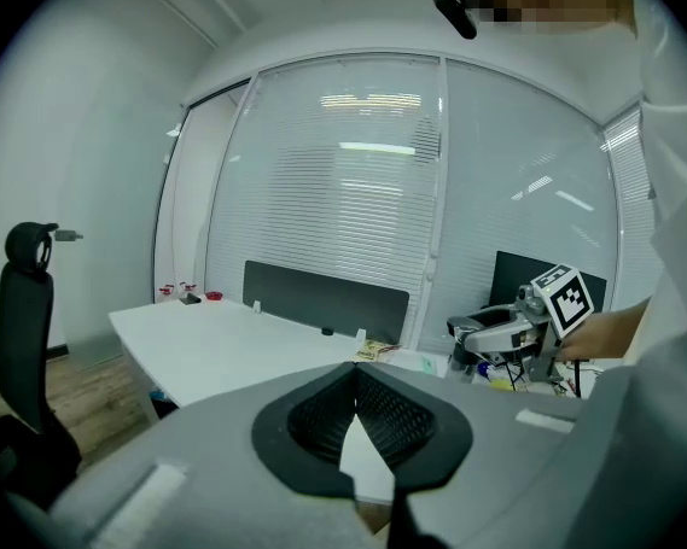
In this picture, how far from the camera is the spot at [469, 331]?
Depth: 220 millimetres.
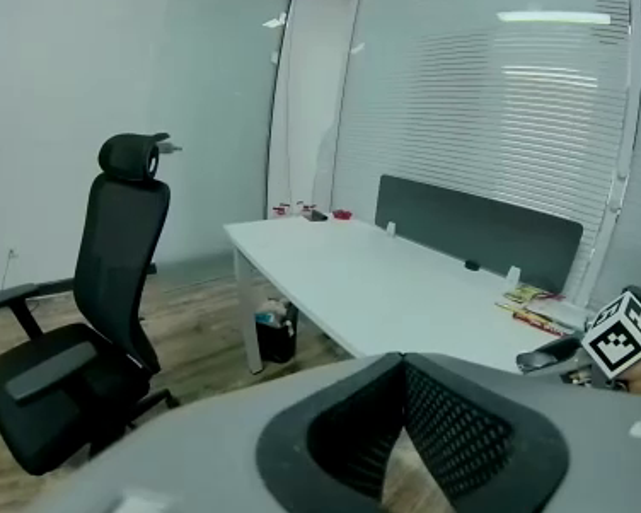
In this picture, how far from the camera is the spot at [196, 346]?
Depth: 1563 millimetres.
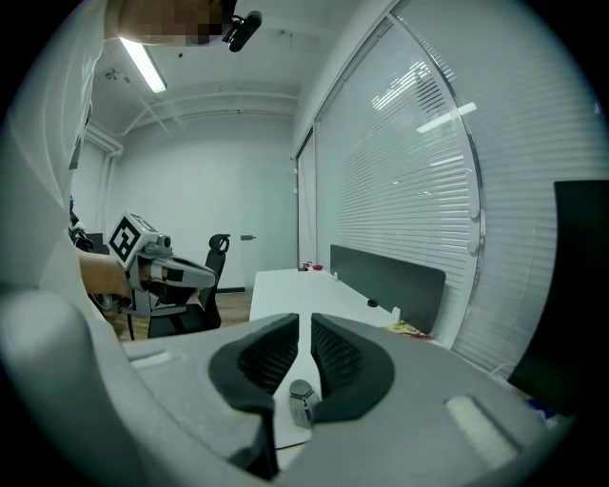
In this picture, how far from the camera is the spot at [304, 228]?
Depth: 2336 millimetres.
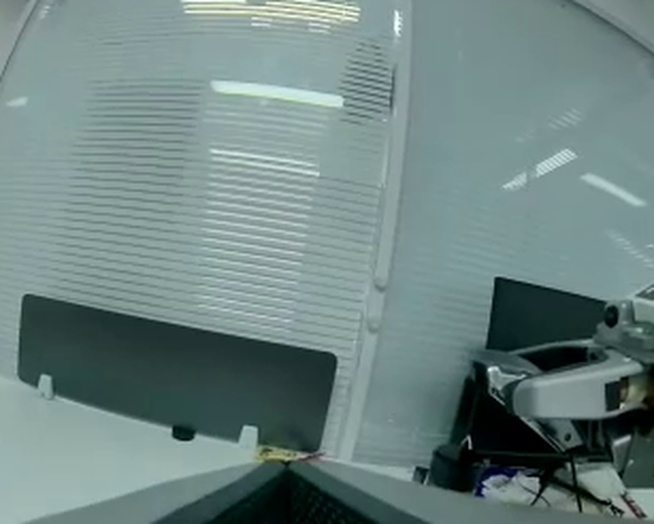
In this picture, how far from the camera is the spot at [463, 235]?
Depth: 796 millimetres.
